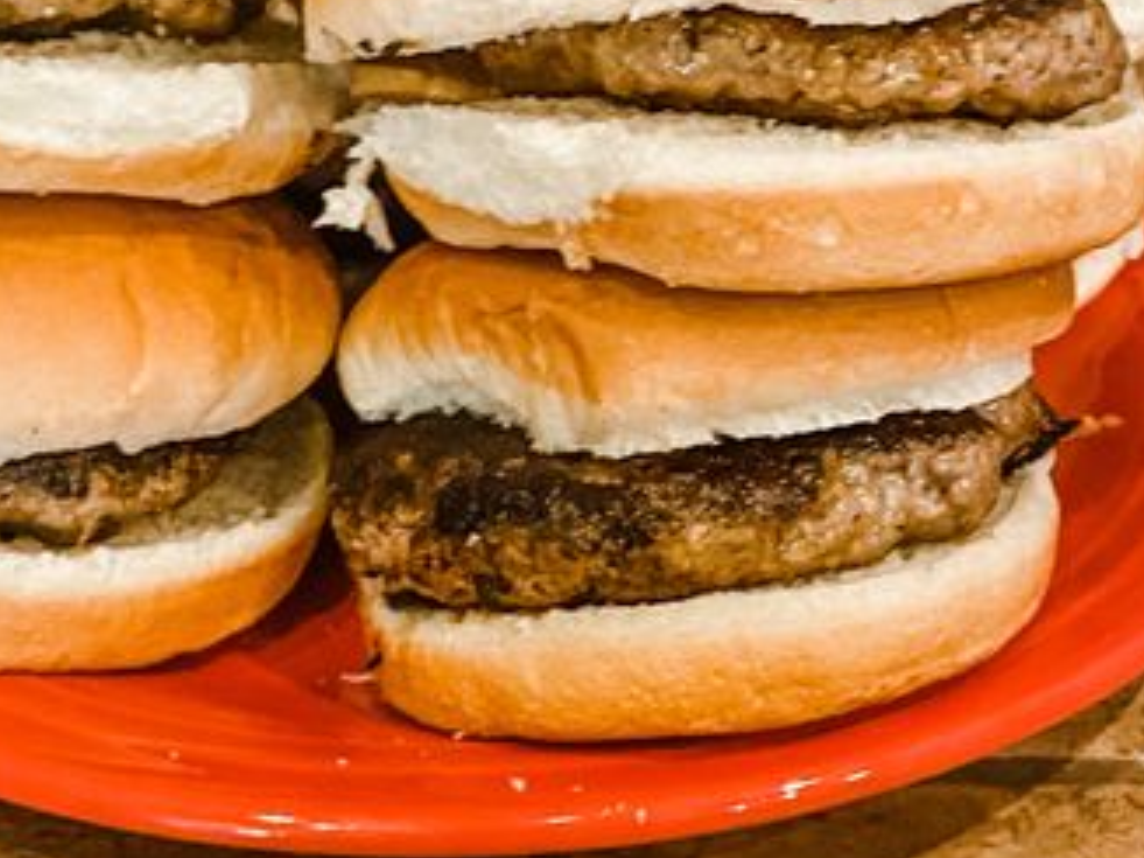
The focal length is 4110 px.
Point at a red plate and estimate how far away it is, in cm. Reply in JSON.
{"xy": [432, 789], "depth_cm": 52.3}
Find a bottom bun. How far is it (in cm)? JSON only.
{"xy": [767, 190], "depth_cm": 52.8}
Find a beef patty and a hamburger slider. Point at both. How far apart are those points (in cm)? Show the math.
Beef patty: at (802, 61), depth ≈ 53.9 cm
Hamburger slider: at (729, 26), depth ≈ 53.9 cm
Difference across the image ≈ 1.1 cm
Depth difference = 53.9 - 53.9 = 0.0 cm
Total distance = √(difference across the image² + depth difference²) = √(1.1² + 0.0²) = 1.1 cm
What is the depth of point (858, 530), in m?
0.531
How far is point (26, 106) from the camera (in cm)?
54.2
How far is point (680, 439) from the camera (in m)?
0.536
